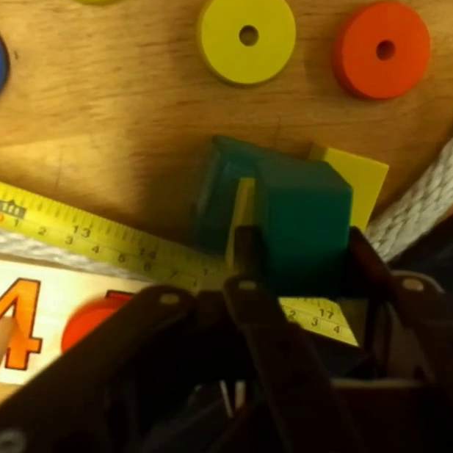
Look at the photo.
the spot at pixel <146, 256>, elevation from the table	2.6 centimeters.
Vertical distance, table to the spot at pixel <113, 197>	0.0 centimeters.
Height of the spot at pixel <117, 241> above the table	2.6 centimeters.
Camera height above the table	21.1 centimeters.
